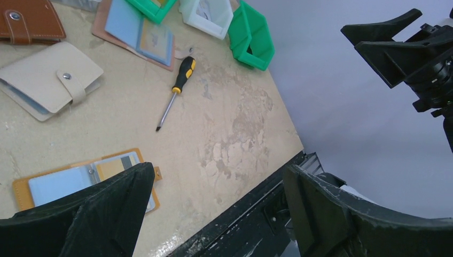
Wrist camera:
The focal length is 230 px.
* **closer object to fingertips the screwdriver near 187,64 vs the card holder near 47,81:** card holder
